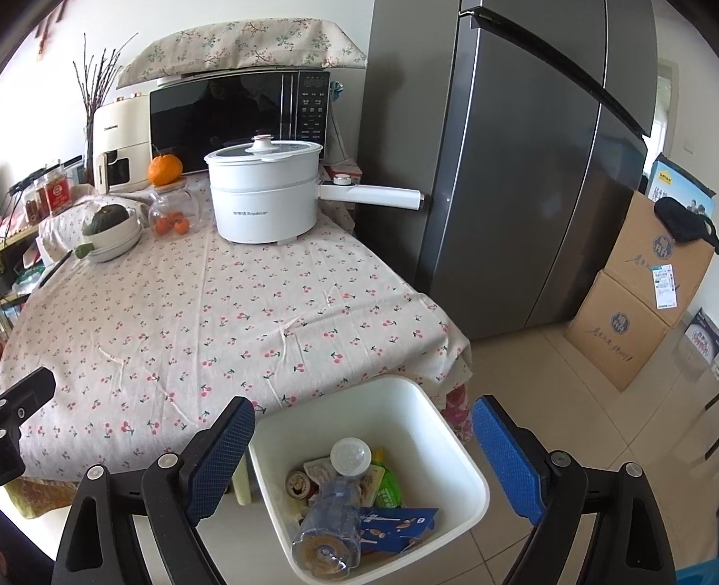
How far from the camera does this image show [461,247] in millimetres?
567

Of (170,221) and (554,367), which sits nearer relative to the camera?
(170,221)

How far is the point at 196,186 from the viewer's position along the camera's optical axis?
64.3cm

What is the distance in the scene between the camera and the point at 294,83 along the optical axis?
1.819 feet

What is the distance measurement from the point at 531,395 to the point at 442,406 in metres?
0.437

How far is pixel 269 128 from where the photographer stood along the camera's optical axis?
0.606 metres

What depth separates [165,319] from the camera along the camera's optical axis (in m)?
0.359

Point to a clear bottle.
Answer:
(334, 522)

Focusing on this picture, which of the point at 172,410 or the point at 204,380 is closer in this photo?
the point at 172,410

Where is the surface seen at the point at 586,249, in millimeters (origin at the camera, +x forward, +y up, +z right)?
(722, 156, 719)

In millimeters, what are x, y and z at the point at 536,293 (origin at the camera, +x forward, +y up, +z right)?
(752, 6, 519)

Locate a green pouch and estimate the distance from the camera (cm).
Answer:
[389, 483], 37.4 cm

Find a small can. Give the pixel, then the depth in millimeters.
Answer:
(297, 483), 380 millimeters

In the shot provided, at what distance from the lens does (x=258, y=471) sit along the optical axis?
24.8 cm

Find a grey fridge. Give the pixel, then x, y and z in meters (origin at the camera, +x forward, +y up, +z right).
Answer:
[528,150], at (0.470, 0.295, 0.336)

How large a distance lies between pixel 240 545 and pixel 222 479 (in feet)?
1.602

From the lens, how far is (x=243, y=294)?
417 millimetres

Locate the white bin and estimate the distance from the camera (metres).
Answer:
[472, 479], 0.261 metres

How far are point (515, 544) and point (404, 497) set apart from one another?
28.6 cm

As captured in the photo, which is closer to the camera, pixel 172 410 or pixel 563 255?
pixel 172 410

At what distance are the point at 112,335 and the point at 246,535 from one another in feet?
1.323

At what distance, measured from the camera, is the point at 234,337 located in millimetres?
344

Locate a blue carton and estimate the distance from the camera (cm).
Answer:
(395, 527), 27.5 cm
